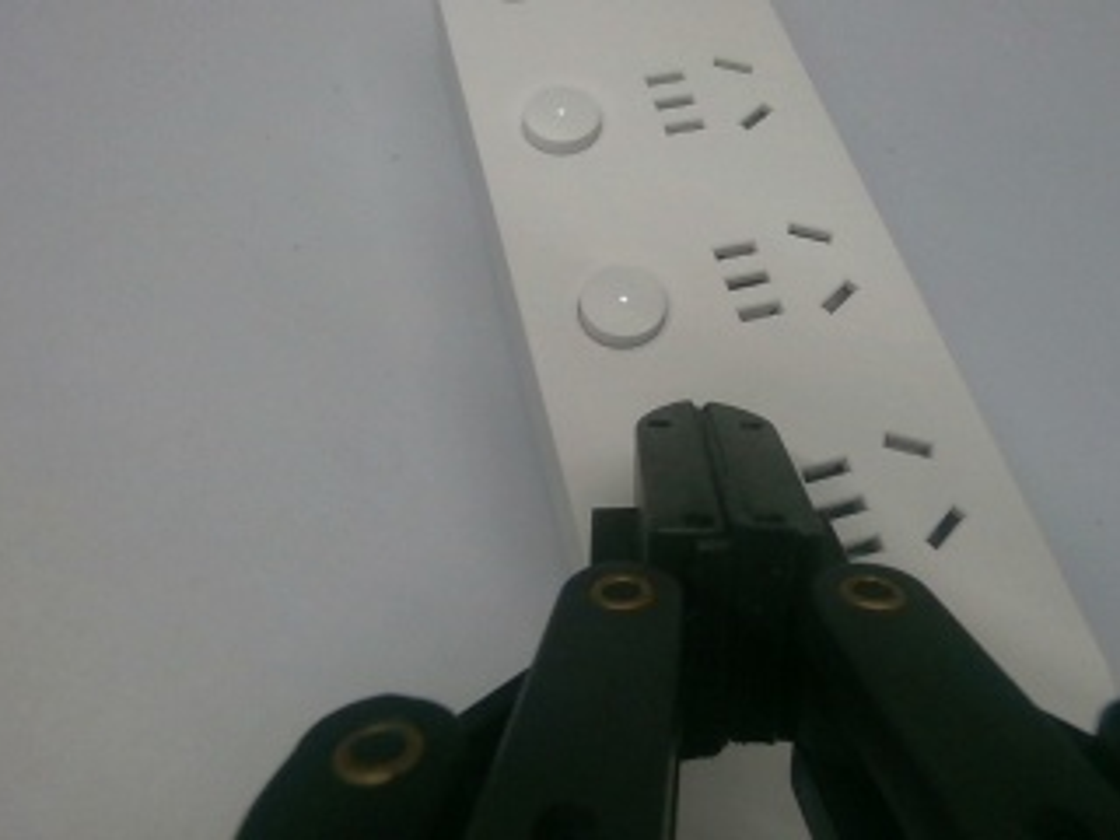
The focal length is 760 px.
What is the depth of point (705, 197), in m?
0.13
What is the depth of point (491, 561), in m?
0.14
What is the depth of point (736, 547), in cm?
7.3
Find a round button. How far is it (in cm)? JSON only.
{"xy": [624, 295], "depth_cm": 12.3}
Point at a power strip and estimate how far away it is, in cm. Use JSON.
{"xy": [712, 285], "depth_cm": 12.6}
